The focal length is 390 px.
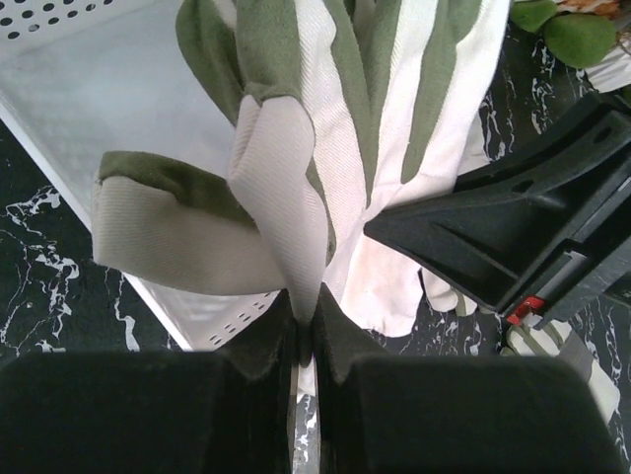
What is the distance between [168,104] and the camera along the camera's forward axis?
1.109 feet

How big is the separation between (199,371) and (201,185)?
0.329 ft

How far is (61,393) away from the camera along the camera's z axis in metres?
0.03

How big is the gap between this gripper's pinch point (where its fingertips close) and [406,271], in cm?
10.8

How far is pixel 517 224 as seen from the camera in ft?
0.59

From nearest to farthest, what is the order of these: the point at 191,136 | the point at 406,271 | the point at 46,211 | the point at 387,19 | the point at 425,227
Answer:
the point at 387,19 < the point at 425,227 < the point at 406,271 < the point at 46,211 < the point at 191,136

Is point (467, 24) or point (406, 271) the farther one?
point (406, 271)

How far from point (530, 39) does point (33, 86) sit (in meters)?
0.63

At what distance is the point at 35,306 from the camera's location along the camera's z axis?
0.29m

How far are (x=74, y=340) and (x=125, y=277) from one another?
0.197 feet

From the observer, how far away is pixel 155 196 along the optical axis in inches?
4.59

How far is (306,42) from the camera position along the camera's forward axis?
102mm

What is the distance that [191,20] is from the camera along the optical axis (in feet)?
0.38

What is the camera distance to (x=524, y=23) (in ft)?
1.80

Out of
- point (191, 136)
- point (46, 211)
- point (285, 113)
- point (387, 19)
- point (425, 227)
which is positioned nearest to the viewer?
point (285, 113)

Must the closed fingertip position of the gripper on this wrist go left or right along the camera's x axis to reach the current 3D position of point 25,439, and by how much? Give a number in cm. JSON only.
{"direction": "left", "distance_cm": 2.1}

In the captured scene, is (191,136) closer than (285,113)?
No

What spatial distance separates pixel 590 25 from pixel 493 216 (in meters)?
0.57

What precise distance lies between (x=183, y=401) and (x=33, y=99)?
35.4cm

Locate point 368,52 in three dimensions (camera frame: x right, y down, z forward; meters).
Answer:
(0.020, -0.062, 0.126)

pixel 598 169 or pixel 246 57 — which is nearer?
pixel 246 57

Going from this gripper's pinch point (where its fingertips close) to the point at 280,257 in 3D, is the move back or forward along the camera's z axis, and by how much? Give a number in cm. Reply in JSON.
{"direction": "back", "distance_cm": 4.0}

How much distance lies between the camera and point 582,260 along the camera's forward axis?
0.533 ft

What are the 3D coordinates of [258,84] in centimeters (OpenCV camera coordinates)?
(-1.3, -4.1, 10.2)

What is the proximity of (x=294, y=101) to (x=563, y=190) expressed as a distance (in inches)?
5.00

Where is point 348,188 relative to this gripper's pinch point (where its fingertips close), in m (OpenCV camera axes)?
(0.014, -0.036, -0.020)

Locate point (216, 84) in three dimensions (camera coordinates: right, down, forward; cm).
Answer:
(-2.9, -4.9, 12.0)
